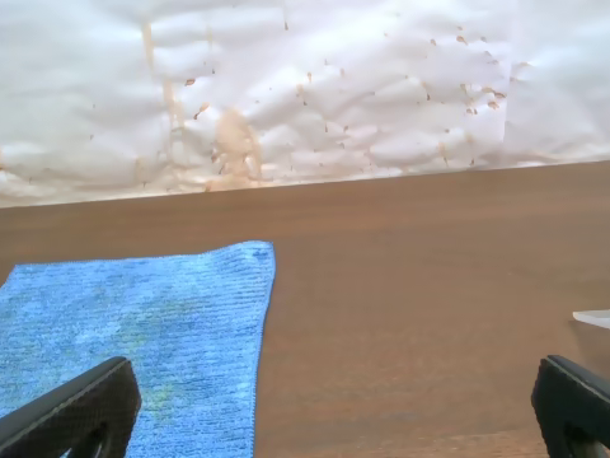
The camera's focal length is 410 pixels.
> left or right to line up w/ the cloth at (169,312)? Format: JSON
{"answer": "left"}
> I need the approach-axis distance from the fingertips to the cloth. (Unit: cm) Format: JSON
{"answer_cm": 22.2}
